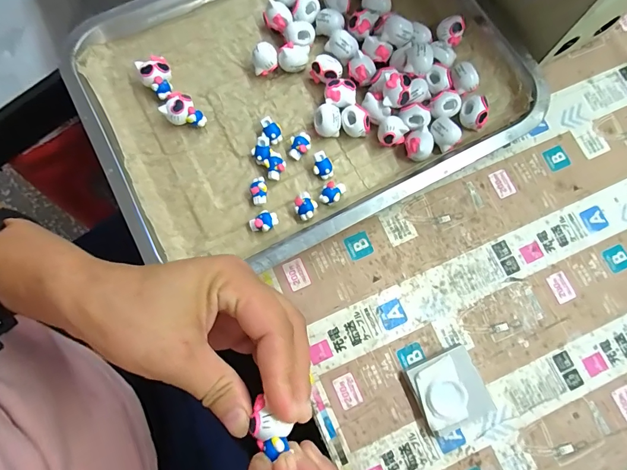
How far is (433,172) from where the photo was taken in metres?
0.296

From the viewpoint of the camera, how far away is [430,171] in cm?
29.6

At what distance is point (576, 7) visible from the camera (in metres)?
0.276

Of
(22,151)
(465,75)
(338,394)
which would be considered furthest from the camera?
(22,151)

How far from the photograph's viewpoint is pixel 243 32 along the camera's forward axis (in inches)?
13.69

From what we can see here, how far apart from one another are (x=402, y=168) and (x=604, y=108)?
0.195 metres

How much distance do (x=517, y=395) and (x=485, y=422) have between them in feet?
0.106

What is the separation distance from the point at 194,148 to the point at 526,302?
299 mm

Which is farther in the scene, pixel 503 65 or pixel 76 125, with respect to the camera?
pixel 76 125

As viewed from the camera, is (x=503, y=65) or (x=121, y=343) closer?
(x=121, y=343)

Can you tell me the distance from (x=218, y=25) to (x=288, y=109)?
4.21 inches

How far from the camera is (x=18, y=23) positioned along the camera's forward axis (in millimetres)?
659

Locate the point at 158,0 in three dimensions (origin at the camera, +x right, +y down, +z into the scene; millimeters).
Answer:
(-137, -207, 336)

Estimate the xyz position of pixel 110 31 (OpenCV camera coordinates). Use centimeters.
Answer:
(-17.8, -17.8, 33.4)

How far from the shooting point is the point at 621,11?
312mm

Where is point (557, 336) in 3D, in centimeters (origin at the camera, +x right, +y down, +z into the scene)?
(19.1, 7.9, 29.8)

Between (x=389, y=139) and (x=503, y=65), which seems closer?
(x=389, y=139)

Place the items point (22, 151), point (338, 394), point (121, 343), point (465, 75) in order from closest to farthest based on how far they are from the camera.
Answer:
point (121, 343) → point (338, 394) → point (465, 75) → point (22, 151)

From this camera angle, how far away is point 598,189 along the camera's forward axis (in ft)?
1.060

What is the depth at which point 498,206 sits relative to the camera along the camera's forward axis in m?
0.319

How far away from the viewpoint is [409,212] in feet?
1.035

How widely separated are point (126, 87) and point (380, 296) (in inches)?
11.10

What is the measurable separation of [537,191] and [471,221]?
0.211 ft
